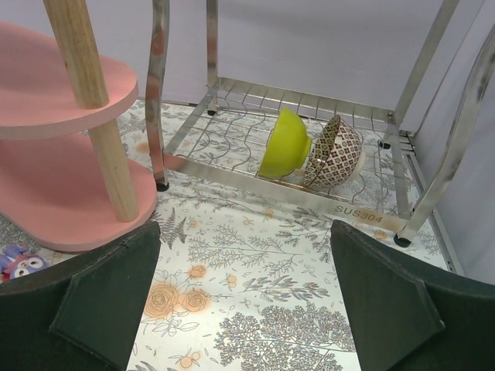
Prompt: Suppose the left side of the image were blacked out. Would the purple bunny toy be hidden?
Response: Yes.

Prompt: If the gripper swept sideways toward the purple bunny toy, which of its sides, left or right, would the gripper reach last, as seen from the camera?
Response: Left.

